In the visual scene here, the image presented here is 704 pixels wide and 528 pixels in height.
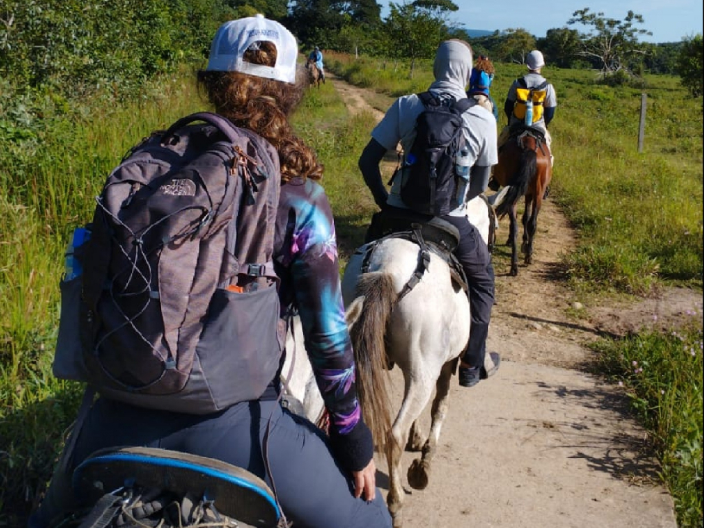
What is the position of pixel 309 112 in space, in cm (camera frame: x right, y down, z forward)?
(-114, -401, 1773)

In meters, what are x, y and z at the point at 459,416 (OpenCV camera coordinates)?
(0.74, 1.05, 4.62)

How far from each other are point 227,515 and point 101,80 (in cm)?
723

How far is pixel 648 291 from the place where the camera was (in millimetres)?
7375

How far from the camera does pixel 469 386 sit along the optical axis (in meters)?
4.14

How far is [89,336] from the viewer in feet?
4.71

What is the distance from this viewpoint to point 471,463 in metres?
4.07

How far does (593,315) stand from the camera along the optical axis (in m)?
6.79

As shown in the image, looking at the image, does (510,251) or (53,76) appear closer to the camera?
(53,76)

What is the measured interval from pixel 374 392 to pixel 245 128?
1.83 m

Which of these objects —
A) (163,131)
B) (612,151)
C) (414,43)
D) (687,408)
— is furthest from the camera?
(414,43)

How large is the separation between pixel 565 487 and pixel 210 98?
313 centimetres

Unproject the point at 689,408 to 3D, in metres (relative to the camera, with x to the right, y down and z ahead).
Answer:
(2.09, 0.90, 4.16)

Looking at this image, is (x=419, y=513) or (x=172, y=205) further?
(x=419, y=513)

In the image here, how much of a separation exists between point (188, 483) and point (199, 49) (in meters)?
20.1

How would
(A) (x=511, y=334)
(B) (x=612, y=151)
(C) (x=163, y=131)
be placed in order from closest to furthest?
(C) (x=163, y=131) < (A) (x=511, y=334) < (B) (x=612, y=151)

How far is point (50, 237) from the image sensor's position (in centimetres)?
473

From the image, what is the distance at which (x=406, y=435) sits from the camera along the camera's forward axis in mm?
3451

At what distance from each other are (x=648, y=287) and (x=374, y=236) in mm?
4550

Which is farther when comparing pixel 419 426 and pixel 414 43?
pixel 414 43

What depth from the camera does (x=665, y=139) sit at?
71.7 feet

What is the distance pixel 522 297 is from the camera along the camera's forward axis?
7340mm

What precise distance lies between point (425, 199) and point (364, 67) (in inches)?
1229
